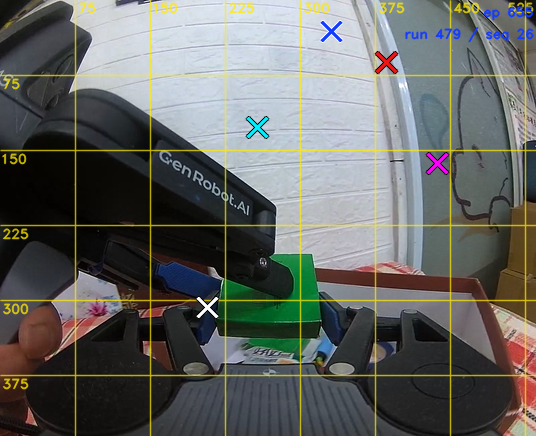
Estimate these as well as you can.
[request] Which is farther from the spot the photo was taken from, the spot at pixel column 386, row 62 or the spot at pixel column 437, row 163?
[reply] The spot at pixel column 437, row 163.
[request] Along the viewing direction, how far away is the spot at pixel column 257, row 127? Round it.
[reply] ~0.47 m.
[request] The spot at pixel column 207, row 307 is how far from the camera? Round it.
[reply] ~0.11 m.
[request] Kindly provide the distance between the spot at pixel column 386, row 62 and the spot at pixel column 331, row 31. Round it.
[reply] ~0.17 m.
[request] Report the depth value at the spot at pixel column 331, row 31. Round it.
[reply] ~0.47 m.
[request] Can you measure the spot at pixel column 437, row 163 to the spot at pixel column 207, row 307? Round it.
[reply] ~0.74 m.
